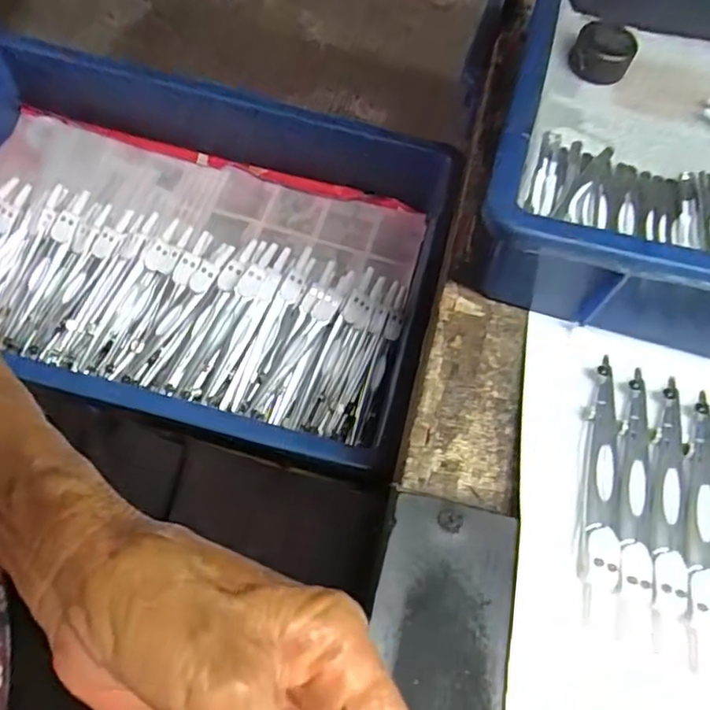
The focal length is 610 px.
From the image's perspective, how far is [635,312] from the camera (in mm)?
290

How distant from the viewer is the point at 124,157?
1.889 feet

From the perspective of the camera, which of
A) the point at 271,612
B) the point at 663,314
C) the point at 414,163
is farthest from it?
the point at 414,163

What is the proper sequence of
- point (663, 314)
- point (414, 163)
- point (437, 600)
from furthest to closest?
point (414, 163) → point (663, 314) → point (437, 600)

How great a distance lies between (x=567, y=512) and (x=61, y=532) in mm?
199

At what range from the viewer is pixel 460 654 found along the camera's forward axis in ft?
0.760

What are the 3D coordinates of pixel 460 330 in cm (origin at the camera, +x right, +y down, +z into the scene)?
(5.3, -1.3, 31.0)

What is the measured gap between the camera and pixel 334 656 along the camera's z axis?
0.166m

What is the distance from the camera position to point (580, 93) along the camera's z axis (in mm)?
388

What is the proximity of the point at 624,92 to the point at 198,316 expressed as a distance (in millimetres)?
320

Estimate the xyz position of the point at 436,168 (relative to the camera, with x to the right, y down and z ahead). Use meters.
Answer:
(0.069, -0.157, 0.515)

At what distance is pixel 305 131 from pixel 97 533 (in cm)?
43.5

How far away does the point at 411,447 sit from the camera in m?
0.280

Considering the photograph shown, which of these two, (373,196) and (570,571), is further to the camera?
(373,196)

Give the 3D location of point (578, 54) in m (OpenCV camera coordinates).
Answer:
(0.142, -0.191, 0.388)

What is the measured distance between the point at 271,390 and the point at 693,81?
1.152ft

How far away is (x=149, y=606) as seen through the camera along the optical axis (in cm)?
15.2

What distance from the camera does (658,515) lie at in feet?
0.888

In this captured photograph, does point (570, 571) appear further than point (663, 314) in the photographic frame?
No

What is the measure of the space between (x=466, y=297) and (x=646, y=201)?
12.5 centimetres

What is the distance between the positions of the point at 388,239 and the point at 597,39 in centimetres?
21.7

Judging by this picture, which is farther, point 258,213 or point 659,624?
point 258,213

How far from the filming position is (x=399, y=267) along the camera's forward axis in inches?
20.85
